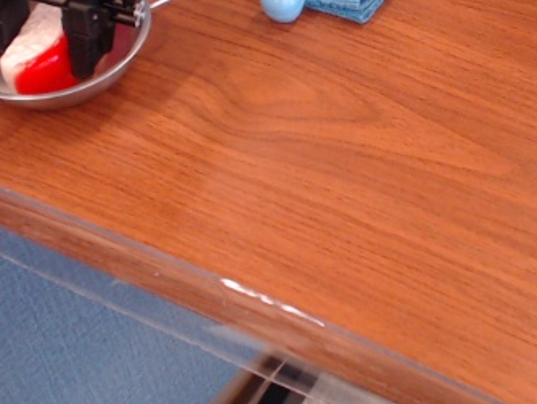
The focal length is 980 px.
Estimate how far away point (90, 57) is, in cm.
47.5
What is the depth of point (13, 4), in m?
0.493
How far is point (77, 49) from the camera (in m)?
0.472
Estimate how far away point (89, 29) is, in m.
0.461
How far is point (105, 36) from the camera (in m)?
0.494
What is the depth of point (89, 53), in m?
0.473
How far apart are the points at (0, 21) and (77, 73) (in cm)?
4.6
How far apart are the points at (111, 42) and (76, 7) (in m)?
0.045
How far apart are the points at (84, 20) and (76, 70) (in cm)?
3.8
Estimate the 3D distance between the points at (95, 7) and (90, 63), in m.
0.034
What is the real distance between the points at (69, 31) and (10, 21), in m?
0.051
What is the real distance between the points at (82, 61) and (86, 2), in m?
0.036
